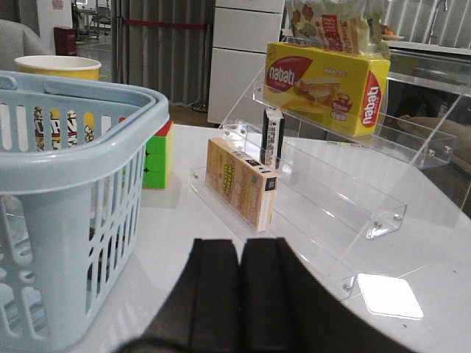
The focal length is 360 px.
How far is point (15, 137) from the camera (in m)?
0.406
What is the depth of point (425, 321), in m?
0.370
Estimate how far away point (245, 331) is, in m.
0.080
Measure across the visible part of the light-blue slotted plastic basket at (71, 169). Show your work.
Real span ≈ 24.8 cm
Edge pixels: (84, 80), (84, 333)
Apparent span = 333 - 80 = 253 px
